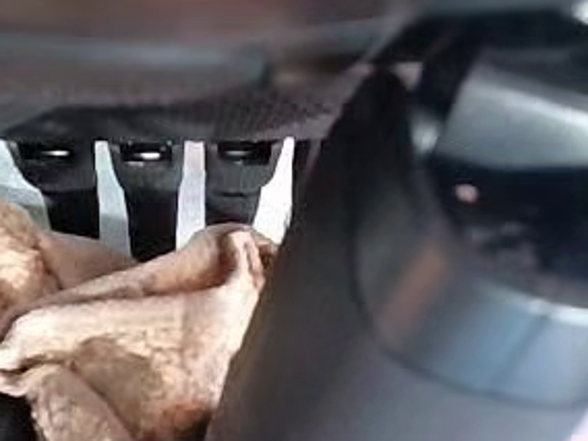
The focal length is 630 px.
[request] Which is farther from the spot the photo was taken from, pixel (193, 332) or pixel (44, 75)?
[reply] pixel (193, 332)
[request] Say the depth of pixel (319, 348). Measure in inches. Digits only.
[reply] 2.5
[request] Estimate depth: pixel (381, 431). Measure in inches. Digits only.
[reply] 2.5
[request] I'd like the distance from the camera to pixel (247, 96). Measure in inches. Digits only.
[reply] 2.9
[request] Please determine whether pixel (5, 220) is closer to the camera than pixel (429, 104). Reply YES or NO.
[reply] NO
